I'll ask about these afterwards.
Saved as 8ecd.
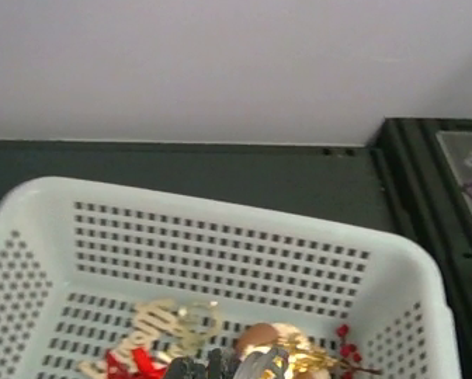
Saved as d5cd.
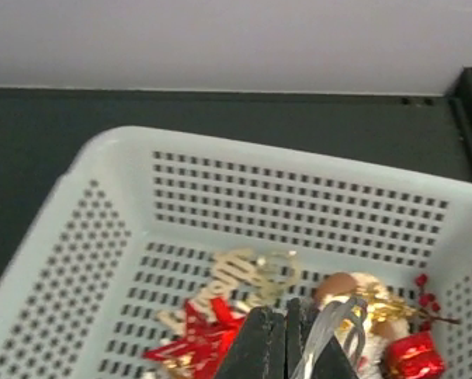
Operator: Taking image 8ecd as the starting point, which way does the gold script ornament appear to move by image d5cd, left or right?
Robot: right
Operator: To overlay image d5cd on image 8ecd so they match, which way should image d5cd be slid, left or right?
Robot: left
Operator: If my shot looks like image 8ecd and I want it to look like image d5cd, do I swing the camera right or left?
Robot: left
